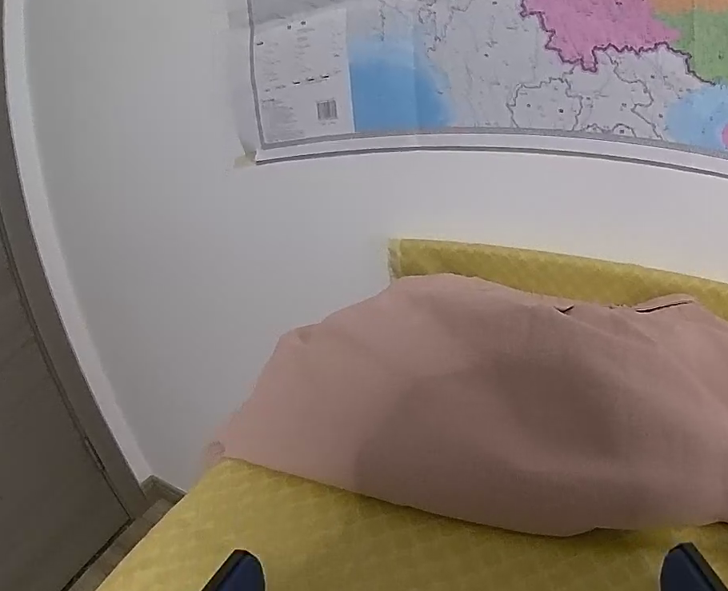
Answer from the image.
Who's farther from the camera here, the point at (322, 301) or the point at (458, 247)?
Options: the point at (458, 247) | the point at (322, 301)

the point at (322, 301)

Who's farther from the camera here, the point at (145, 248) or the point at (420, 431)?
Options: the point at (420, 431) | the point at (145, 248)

the point at (145, 248)

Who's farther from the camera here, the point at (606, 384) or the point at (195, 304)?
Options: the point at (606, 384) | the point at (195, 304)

the point at (195, 304)

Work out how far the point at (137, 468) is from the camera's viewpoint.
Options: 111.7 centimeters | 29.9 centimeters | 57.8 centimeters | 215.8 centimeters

111.7 centimeters

